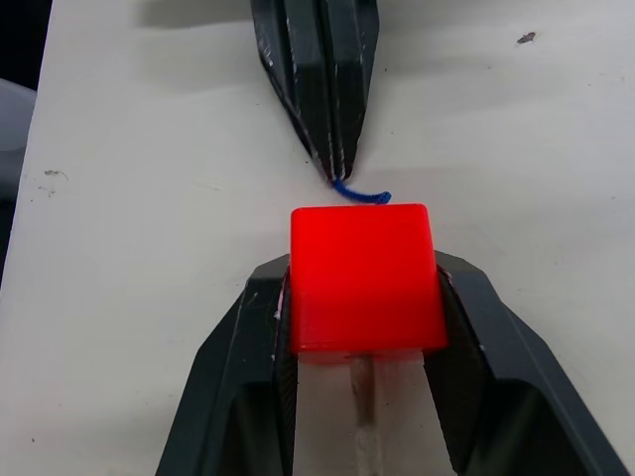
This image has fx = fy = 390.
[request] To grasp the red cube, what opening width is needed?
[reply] Around 2.8 cm, I'd say.
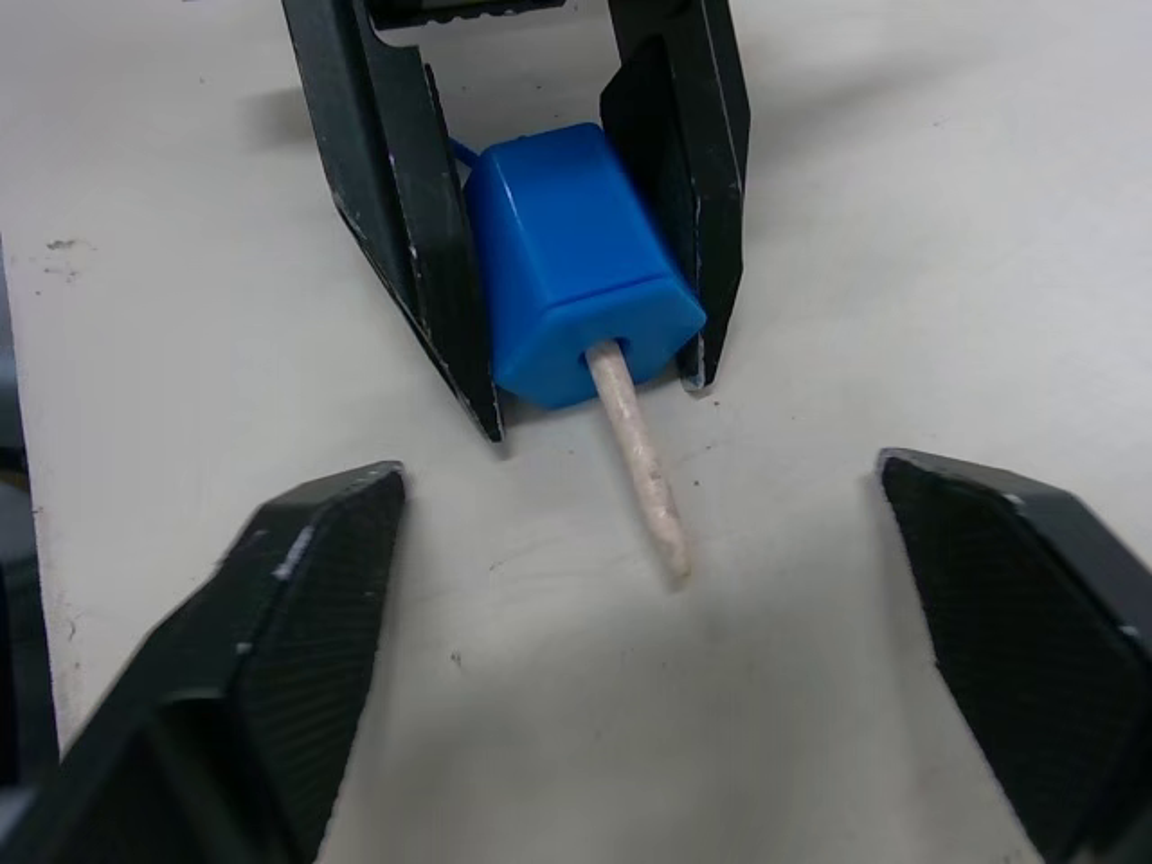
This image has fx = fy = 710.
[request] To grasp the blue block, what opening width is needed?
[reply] Around 2.5 cm, I'd say.
